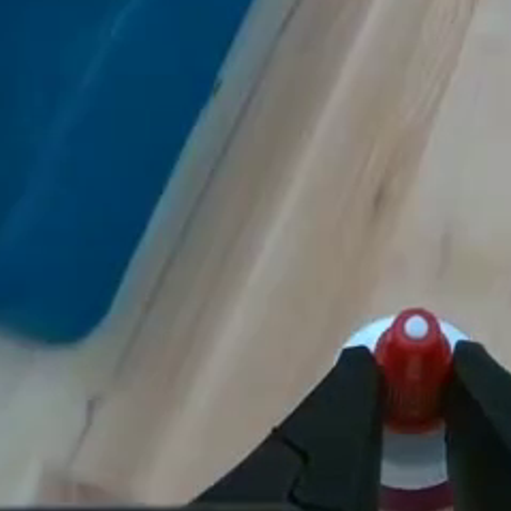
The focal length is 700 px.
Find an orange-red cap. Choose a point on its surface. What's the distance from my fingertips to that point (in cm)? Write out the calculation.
Where the fingertips would meet: pixel (419, 381), depth ≈ 11.0 cm
Orange-red cap: pixel (415, 347), depth ≈ 10.4 cm
Ahead = object depth - fingertip depth = 10.4 - 11.0 = -0.6 cm
Right of the fingertips ≈ -0.1 cm
Down from the fingertips ≈ -0.6 cm
Total distance = √(ahead² + right² + down²) = √((-0.6)² + (-0.1)² + (-0.6)²) = 0.9 cm
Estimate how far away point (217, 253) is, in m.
0.247
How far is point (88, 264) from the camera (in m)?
0.224
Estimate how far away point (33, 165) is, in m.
0.282
